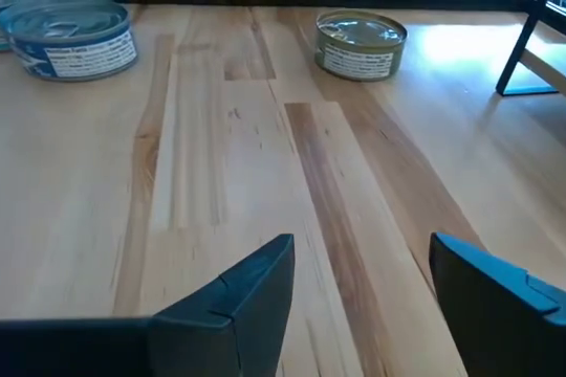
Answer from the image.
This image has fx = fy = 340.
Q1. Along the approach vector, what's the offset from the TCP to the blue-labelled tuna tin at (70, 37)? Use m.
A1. 0.16 meters.

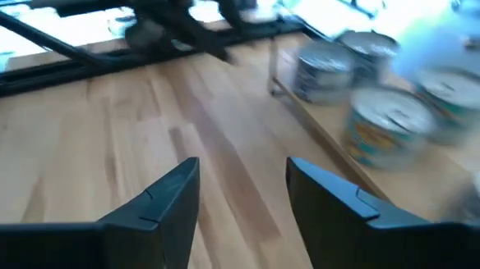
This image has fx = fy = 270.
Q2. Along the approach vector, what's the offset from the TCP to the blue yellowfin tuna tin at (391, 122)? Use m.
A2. 0.17 meters.

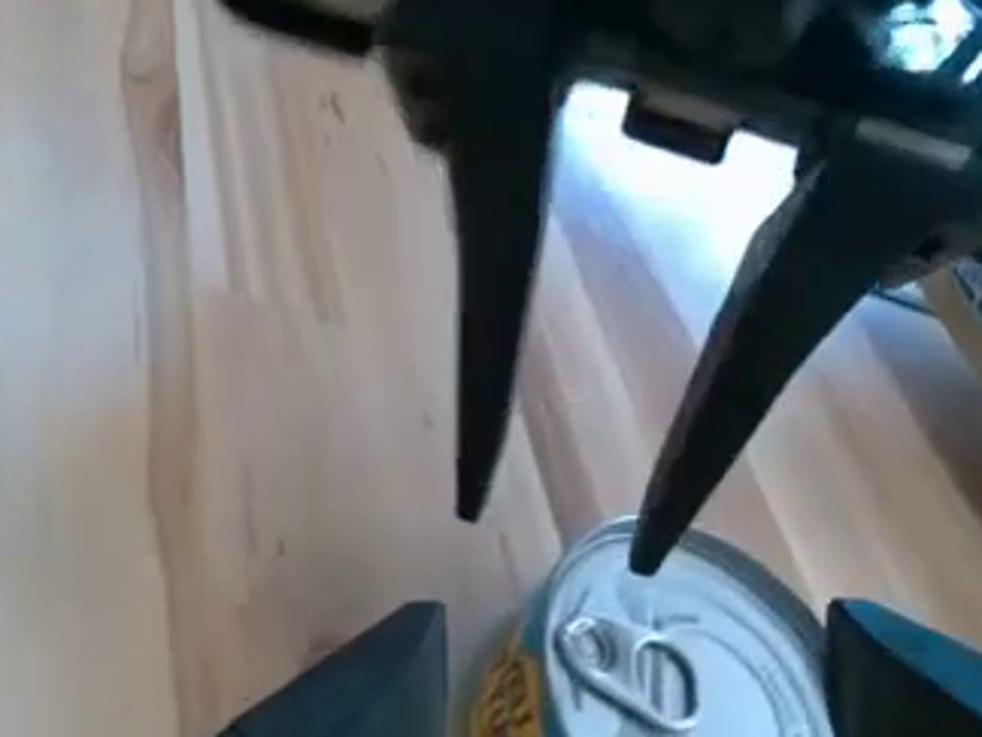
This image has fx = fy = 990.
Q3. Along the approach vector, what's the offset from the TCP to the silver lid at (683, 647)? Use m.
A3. 0.07 meters.

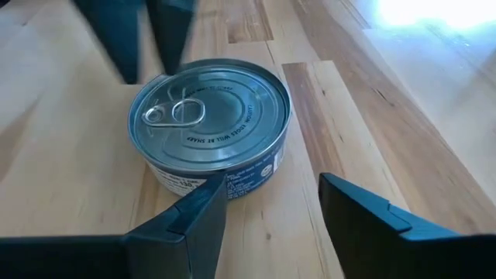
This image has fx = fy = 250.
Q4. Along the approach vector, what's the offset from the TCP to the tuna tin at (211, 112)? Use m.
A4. 0.03 meters.

